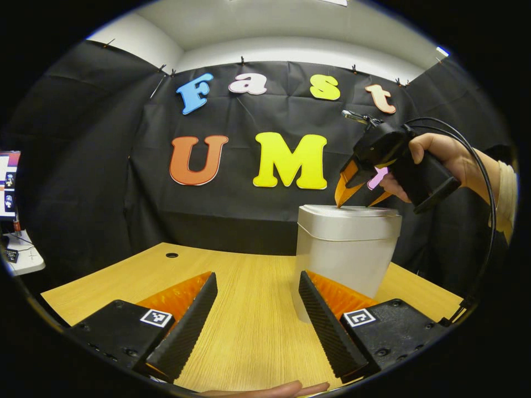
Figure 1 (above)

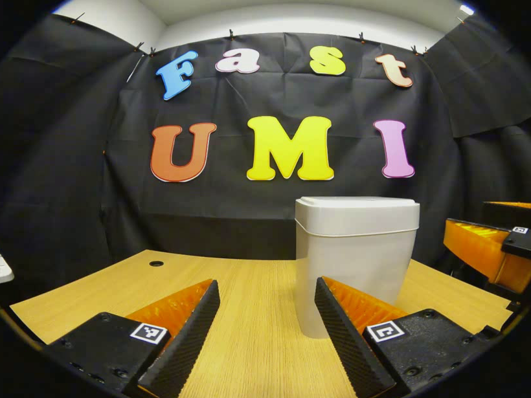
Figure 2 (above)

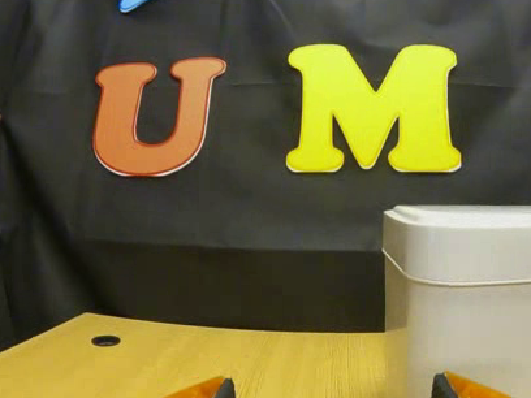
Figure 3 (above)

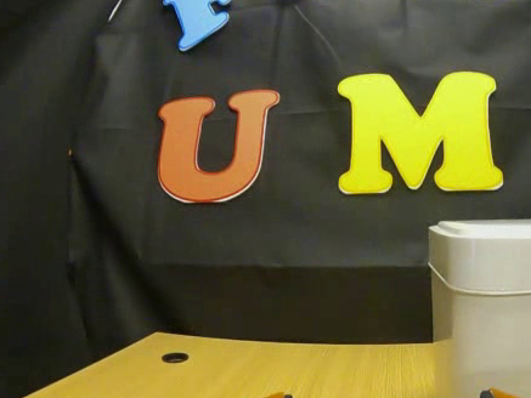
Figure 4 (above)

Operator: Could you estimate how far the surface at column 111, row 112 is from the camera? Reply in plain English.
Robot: The surface at column 111, row 112 lies at roughly 96.6 centimeters from the camera.
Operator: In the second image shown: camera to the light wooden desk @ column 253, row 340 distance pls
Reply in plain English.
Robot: The distance from the camera to the light wooden desk @ column 253, row 340 is 28.6 centimeters.
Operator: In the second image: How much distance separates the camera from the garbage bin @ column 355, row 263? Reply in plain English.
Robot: Seen from the camera, the garbage bin @ column 355, row 263 lies at a depth of 25.6 centimeters.
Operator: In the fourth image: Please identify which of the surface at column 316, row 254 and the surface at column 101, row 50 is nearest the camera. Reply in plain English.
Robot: Of the surface at column 316, row 254 and the surface at column 101, row 50, the lower depth value goes to the surface at column 316, row 254.
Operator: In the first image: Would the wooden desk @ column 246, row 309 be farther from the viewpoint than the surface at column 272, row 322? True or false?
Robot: True.
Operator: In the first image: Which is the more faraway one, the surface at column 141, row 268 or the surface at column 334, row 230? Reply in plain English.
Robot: Measured from the camera, the farther of the surface at column 141, row 268 and the surface at column 334, row 230 is the surface at column 141, row 268.
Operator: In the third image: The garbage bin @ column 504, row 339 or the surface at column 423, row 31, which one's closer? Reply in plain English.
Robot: Out of the surface at column 423, row 31 and the garbage bin @ column 504, row 339, closest to the camera is the garbage bin @ column 504, row 339.
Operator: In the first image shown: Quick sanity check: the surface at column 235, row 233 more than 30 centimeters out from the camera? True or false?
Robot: True.
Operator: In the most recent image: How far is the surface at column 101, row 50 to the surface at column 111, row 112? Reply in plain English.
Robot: A straight line from the surface at column 101, row 50 to the surface at column 111, row 112 would be 24.0 centimeters long.
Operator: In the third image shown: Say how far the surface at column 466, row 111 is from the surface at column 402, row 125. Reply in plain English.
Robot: Measured in 3D, the distance from the surface at column 466, row 111 to the surface at column 402, row 125 is 14.5 centimeters.
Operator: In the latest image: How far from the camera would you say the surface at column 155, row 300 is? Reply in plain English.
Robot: The depth of the surface at column 155, row 300 is 91.2 centimeters.
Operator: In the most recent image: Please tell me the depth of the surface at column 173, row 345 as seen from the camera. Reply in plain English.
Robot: From the lens, the surface at column 173, row 345 is about 72.1 centimeters away.
